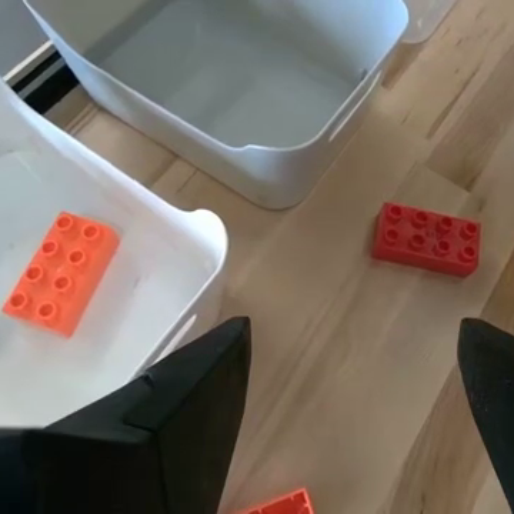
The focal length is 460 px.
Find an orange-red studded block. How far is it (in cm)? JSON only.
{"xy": [64, 271], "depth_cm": 24.8}
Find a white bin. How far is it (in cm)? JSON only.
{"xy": [239, 77], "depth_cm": 32.9}
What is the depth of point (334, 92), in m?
0.333
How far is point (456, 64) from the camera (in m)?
0.360
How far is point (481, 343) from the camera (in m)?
0.094
